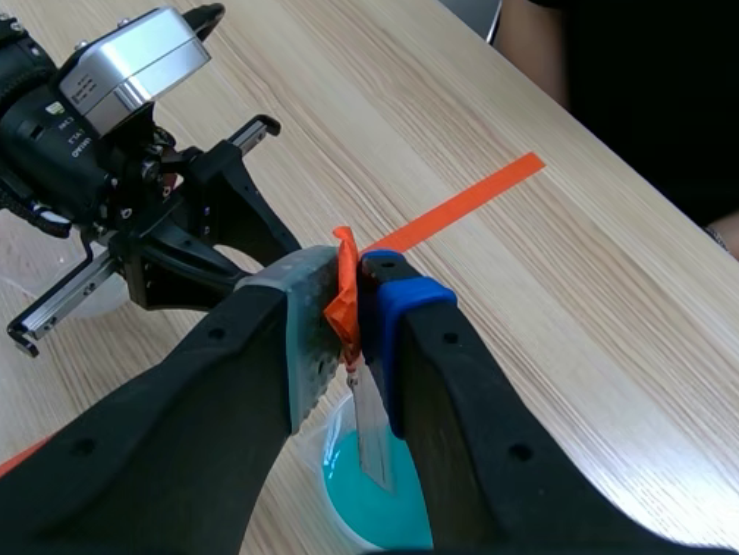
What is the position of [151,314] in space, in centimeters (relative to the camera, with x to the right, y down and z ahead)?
(-16.1, 2.7, 43.7)

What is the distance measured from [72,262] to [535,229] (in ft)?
1.216

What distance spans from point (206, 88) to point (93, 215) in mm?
327

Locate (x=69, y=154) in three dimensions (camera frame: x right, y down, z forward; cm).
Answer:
(-12.8, -5.3, 25.1)

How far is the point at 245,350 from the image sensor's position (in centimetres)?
8.8

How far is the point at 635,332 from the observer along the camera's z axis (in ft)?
1.411

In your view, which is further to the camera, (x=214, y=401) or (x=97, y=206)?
(x=97, y=206)

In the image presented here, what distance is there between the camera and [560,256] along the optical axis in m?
0.462

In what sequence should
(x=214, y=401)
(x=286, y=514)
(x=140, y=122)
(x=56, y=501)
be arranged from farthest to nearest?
(x=286, y=514)
(x=140, y=122)
(x=214, y=401)
(x=56, y=501)

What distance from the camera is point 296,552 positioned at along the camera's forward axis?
36.3cm

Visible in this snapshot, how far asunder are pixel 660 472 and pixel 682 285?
0.502 feet

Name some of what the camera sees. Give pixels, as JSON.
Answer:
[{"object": "beaker", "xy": [377, 489]}]

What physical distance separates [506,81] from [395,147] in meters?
0.142

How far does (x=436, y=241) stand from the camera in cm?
46.8

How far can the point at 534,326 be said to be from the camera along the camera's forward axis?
0.433 meters

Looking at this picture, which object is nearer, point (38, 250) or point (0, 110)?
point (0, 110)

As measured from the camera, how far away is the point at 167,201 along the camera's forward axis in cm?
25.8

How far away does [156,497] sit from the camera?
69 millimetres
